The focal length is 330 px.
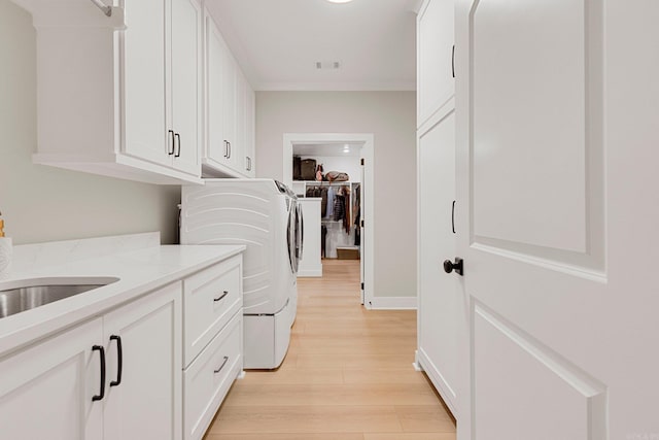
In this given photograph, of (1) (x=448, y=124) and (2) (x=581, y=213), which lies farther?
(1) (x=448, y=124)

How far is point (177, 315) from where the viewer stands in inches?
48.7

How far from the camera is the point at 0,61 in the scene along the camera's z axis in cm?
116

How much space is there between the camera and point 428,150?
2072 millimetres

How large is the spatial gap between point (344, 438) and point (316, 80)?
10.9 ft

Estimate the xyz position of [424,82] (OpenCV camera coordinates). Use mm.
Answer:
(623, -896, 2158)

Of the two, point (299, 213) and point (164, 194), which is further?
point (299, 213)

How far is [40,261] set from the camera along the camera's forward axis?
1.30 m

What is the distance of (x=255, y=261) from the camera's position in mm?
2230

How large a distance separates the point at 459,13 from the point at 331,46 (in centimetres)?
206

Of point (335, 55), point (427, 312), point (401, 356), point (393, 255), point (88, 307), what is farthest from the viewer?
point (393, 255)

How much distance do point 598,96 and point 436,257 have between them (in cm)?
149

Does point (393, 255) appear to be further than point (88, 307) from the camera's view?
Yes

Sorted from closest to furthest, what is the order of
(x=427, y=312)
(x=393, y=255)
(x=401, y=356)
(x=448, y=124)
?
(x=448, y=124), (x=427, y=312), (x=401, y=356), (x=393, y=255)

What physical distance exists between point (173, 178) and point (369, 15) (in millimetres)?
1847

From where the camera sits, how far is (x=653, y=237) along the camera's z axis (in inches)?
16.8

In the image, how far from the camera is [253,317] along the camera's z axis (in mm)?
2250

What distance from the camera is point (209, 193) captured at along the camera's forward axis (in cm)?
220

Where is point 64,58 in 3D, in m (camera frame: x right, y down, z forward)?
(-1.01, -0.62, 1.26)

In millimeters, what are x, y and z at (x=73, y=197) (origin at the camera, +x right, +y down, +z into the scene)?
(-1151, -102, 1483)

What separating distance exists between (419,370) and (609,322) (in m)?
1.96

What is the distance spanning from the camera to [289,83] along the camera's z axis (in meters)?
3.71

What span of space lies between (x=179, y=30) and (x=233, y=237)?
124 cm
